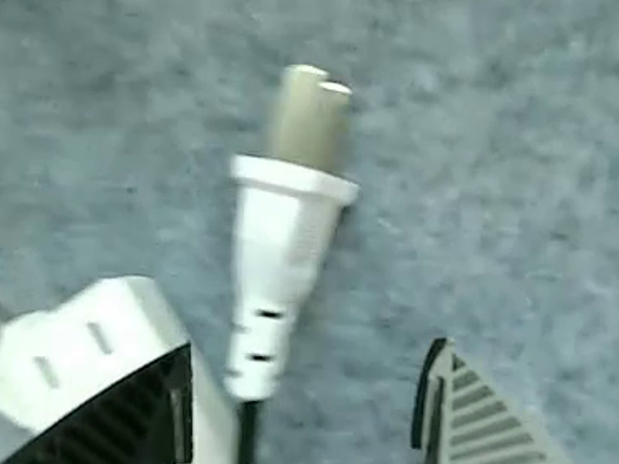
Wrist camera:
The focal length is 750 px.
**Question:** The grey table at pixel x=565, y=52 is how far from the camera?
**Answer:** 10.8 cm

**Question:** Please report the distance between the lens and pixel x=412, y=27.
**Answer:** 11.5 cm

**Question:** how far pixel x=78, y=241 from pixel x=502, y=325
**Answer:** 8.0 cm

**Question:** How far off is pixel x=502, y=325 from whoever took this picture?
**Answer:** 11.5 cm

**Question:** I want the one farther from the camera, pixel x=199, y=295 or pixel x=553, y=300.
**Answer:** Pixel x=199, y=295

**Question:** what depth is pixel x=216, y=45 at
**Answer:** 12.8 cm

**Question:** Which one is farther, camera-wise: pixel x=78, y=241 or pixel x=488, y=287?
**Answer:** Pixel x=78, y=241

